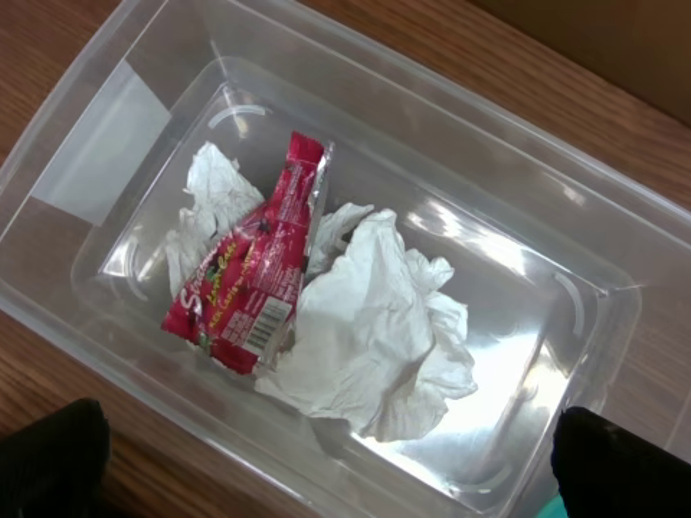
### Tell me the distance between the camera and the red snack wrapper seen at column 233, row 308. Give it in mm. No need to be exact.
approximately 266 mm

### How far is the red snack wrapper laterally from where the fingertips are in mm? No need to be exact.
55 mm to the left

